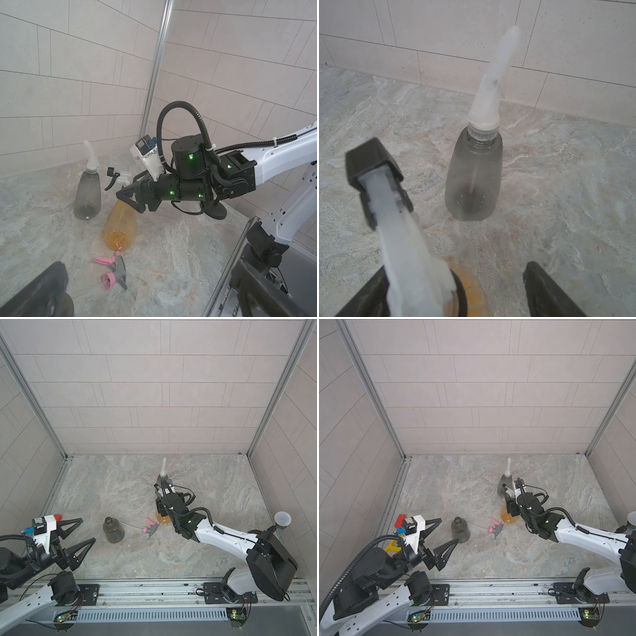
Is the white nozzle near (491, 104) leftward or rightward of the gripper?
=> Right.
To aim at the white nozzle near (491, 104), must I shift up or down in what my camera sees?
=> Up.
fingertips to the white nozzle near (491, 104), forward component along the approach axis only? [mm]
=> 93 mm.
